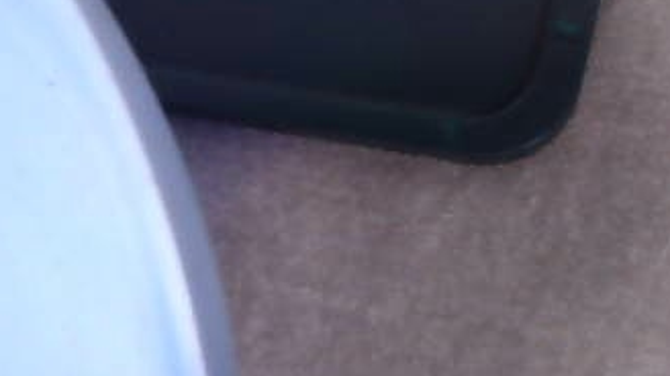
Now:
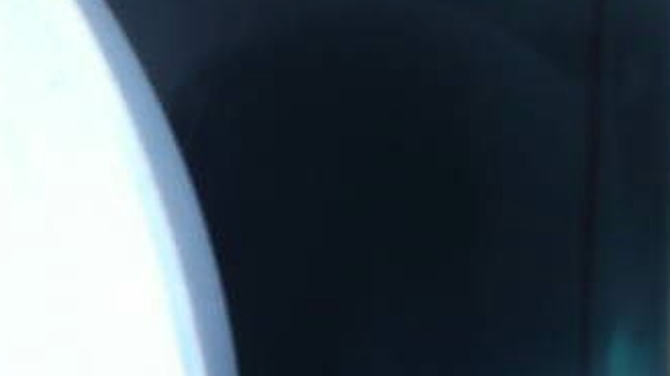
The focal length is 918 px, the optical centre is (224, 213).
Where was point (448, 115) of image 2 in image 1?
out of view
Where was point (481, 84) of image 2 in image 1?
out of view
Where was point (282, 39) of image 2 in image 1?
out of view
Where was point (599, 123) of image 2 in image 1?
out of view
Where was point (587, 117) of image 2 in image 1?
out of view
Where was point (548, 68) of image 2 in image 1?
out of view
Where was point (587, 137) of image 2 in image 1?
out of view
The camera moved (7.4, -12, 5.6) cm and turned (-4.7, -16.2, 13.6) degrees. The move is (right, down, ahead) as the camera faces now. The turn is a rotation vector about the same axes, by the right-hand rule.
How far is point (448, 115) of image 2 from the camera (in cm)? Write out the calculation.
Match in image 1: out of view, so can't triangulate
Estimated depth ≈ 17.7 cm
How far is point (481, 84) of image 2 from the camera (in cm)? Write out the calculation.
Match in image 1: out of view, so can't triangulate
Estimated depth ≈ 17.3 cm
